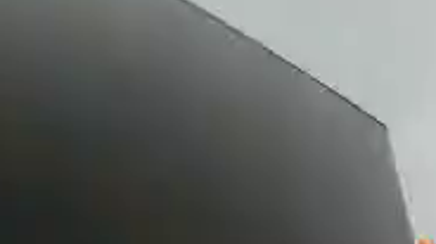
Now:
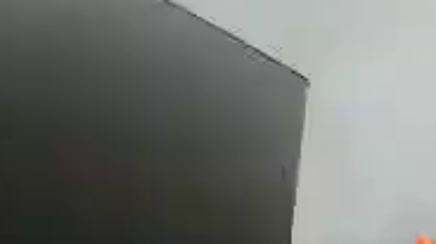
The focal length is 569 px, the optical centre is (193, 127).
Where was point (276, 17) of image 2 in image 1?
[356, 63]
